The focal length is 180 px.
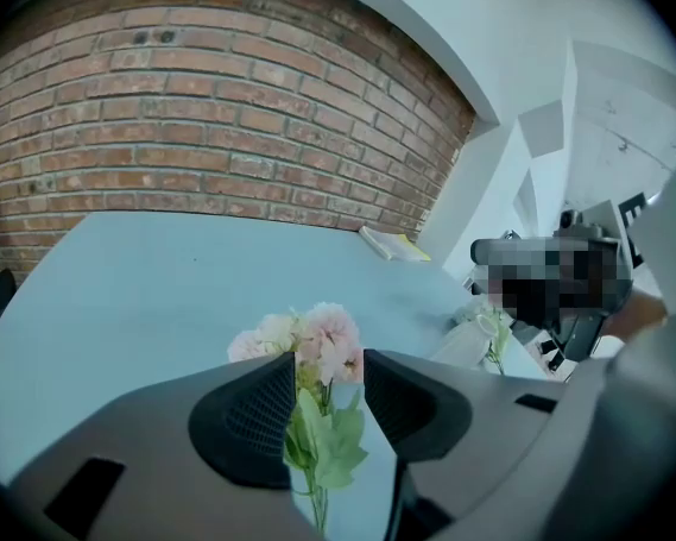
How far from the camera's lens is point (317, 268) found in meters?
0.393

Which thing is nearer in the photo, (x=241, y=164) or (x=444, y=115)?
(x=241, y=164)

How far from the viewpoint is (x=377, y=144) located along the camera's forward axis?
488 millimetres

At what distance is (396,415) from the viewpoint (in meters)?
0.072

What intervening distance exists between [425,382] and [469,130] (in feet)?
3.309

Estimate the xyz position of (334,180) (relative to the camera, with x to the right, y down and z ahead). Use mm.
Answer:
(-10, -277, 513)

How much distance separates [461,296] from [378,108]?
2.121 feet

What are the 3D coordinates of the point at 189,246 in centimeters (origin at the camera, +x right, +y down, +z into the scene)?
(-29.8, -4.6, 29.5)

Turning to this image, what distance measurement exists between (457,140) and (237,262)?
3.080 ft

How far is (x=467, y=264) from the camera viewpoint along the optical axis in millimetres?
878

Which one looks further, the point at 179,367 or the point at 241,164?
the point at 241,164

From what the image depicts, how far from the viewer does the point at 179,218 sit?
353 mm

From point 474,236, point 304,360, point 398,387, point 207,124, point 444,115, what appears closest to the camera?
point 398,387

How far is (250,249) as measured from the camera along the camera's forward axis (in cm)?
36.3

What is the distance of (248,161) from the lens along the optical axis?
38.0cm

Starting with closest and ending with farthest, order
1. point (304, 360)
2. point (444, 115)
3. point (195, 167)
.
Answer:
1. point (304, 360)
2. point (195, 167)
3. point (444, 115)

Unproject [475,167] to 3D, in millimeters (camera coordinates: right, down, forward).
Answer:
(588, -431, 589)

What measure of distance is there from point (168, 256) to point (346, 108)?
0.554 m

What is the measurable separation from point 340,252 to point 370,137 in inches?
14.51

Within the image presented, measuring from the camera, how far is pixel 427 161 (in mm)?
601

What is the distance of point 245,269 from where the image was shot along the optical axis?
12.17 inches

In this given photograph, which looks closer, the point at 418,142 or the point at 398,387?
the point at 398,387

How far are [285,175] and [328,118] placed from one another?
0.643 feet
